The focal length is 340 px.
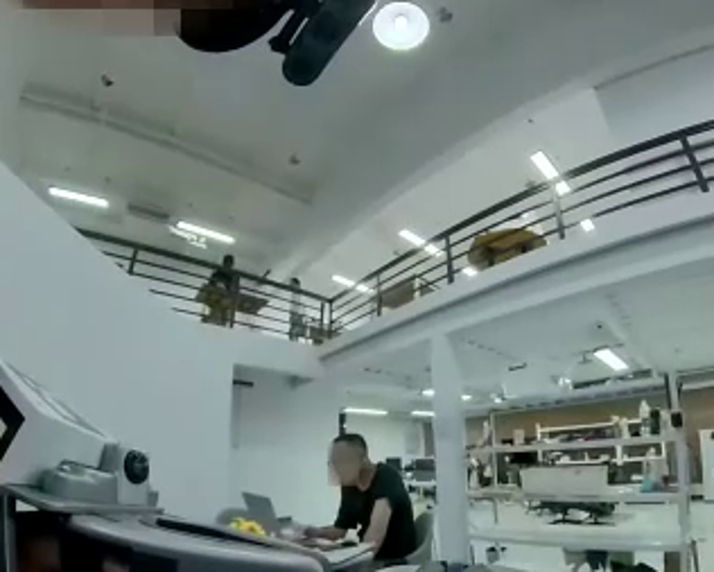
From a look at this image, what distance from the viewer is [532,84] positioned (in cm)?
345.6

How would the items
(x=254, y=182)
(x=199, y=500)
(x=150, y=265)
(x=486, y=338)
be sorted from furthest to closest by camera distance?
1. (x=254, y=182)
2. (x=150, y=265)
3. (x=486, y=338)
4. (x=199, y=500)

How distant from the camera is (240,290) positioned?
5.14 meters

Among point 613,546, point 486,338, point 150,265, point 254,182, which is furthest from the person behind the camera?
point 254,182

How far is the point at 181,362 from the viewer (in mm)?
2745

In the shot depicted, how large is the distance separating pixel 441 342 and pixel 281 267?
11.664ft

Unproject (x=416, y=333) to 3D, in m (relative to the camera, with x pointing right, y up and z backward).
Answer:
(0.647, -0.508, -3.747)

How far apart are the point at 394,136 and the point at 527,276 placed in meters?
2.72

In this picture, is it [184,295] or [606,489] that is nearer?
[606,489]

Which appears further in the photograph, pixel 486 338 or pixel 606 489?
pixel 486 338

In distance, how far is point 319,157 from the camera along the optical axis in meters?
5.06

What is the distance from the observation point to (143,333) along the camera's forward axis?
2.59 metres

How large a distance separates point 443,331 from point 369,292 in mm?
1823

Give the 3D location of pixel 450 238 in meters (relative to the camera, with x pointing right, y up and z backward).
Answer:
(1.091, 0.599, -4.126)

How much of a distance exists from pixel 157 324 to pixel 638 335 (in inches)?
203.36

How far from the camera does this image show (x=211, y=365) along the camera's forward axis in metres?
2.95

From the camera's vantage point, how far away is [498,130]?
398.7 centimetres

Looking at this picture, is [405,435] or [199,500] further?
[405,435]

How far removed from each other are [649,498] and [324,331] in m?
4.70

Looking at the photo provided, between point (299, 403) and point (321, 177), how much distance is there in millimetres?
3383

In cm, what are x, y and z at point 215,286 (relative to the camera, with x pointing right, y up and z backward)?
(-199.0, 6.1, -503.1)

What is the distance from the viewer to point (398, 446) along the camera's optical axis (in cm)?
529.9

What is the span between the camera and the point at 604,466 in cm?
181.5
